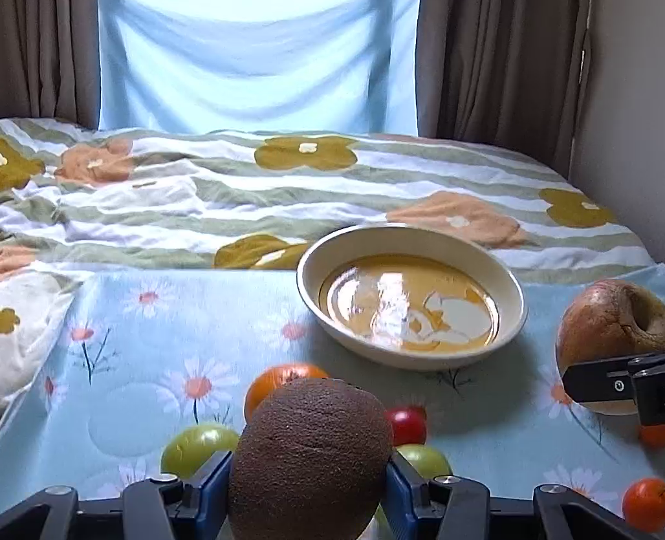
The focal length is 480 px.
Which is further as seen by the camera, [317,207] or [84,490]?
[317,207]

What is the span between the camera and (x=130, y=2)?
1.41 meters

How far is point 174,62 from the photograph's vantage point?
1.55m

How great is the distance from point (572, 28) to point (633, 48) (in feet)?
0.90

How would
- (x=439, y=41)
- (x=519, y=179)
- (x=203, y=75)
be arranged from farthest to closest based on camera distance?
(x=203, y=75) → (x=439, y=41) → (x=519, y=179)

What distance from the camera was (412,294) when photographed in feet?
1.46

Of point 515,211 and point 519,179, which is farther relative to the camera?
point 519,179

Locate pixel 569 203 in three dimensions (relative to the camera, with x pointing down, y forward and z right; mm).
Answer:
(-190, 1128, 605)

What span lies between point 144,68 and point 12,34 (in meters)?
0.51

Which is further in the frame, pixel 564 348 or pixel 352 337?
pixel 352 337

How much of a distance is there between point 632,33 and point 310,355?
139.2cm

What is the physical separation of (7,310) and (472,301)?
0.71 m

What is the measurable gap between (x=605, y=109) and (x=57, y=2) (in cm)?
176.8

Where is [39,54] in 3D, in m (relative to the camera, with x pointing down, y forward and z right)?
(-0.780, 1.300, -0.960)

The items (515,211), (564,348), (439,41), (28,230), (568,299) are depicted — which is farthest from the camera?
(439,41)

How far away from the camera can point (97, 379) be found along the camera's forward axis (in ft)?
1.12

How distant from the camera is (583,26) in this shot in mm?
1283

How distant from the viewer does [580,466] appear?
0.961 ft

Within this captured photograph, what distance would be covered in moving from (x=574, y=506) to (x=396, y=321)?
32.8 cm

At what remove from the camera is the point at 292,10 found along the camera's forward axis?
1.49m

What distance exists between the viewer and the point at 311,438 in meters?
0.12

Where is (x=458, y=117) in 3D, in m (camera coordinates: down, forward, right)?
(-0.543, 1.590, 0.439)

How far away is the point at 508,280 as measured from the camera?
17.04 inches
